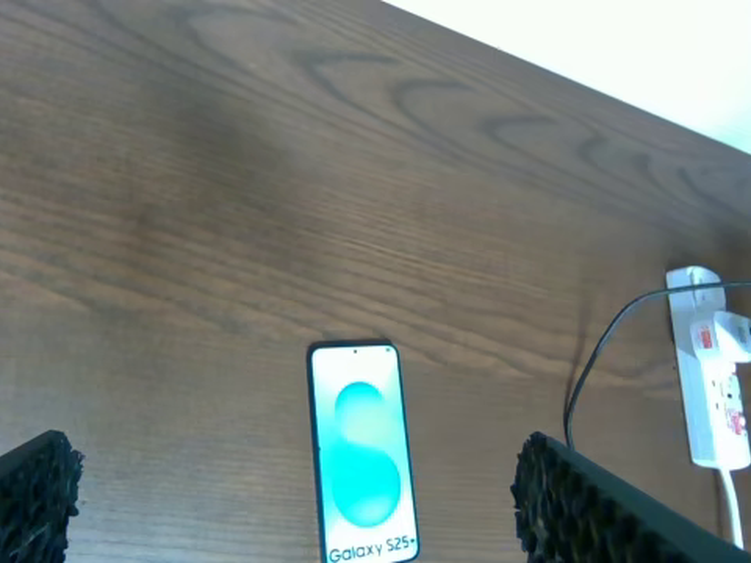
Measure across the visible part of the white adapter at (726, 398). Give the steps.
Physical size ~ 18.0 cm
Edge pixels: (711, 289), (737, 468)
Size in the image = sqrt((737 - 711)**2 + (468 - 289)**2) = 181 px
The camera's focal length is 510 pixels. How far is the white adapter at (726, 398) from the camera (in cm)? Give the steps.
Depth = focal length * physical size / size in the image = 510 * 18.0 / 181 = 50.7 cm
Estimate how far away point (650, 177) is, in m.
0.59
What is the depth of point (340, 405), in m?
0.37
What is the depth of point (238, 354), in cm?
36.2
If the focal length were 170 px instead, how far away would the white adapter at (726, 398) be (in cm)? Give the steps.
Depth = focal length * physical size / size in the image = 170 * 18.0 / 181 = 16.9 cm
